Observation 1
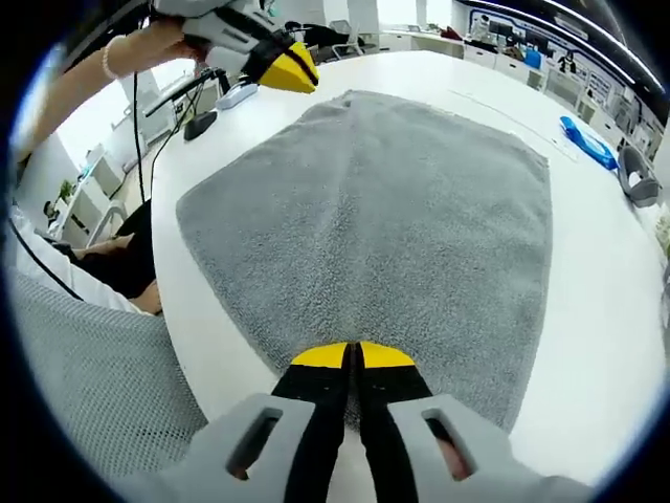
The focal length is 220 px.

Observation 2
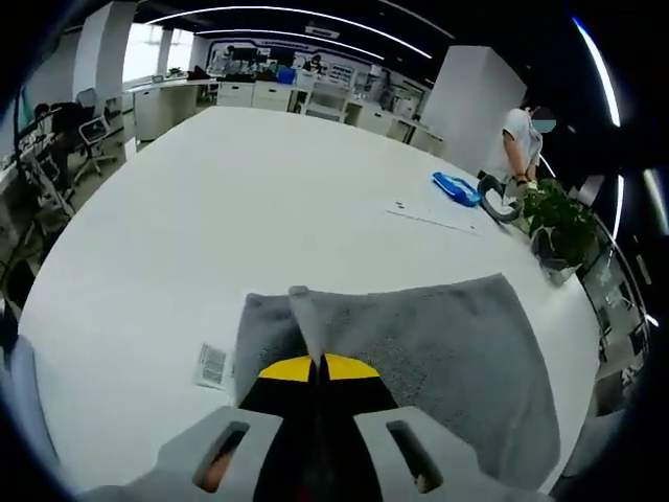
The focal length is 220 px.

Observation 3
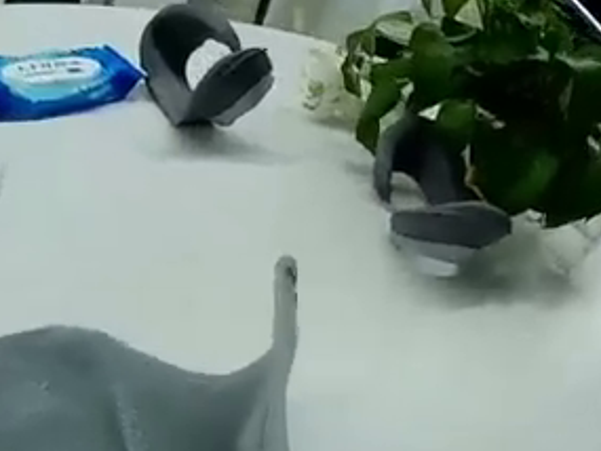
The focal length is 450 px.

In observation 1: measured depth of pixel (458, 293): 13.1cm
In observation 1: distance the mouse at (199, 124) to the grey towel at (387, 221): 43.9cm
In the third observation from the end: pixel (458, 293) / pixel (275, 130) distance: 30.7cm
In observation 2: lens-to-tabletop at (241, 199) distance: 24.6cm
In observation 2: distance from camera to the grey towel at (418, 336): 16.6cm
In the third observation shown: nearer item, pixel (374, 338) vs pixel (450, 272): pixel (374, 338)
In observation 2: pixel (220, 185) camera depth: 25.5cm
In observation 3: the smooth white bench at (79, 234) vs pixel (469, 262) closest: the smooth white bench at (79, 234)
